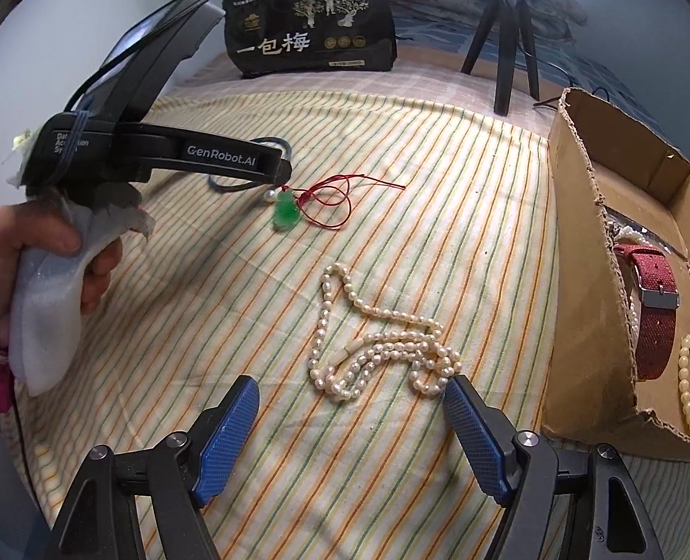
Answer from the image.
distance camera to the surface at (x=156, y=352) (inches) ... 5.5
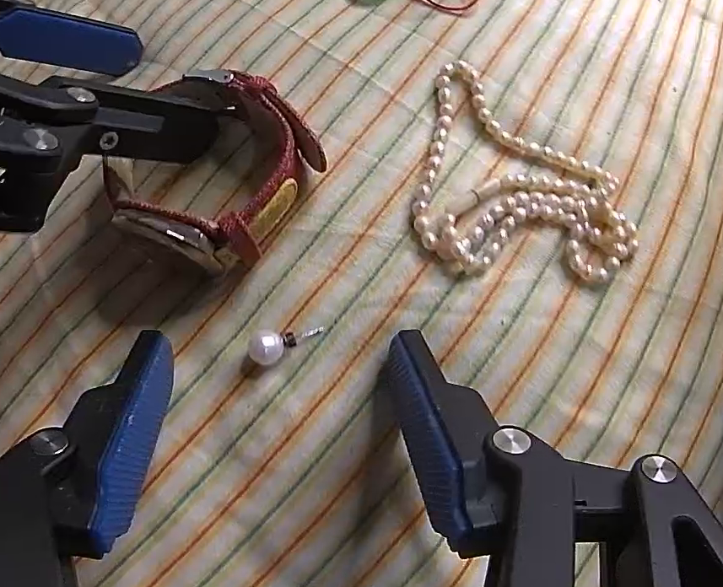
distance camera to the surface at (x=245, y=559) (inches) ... 4.6
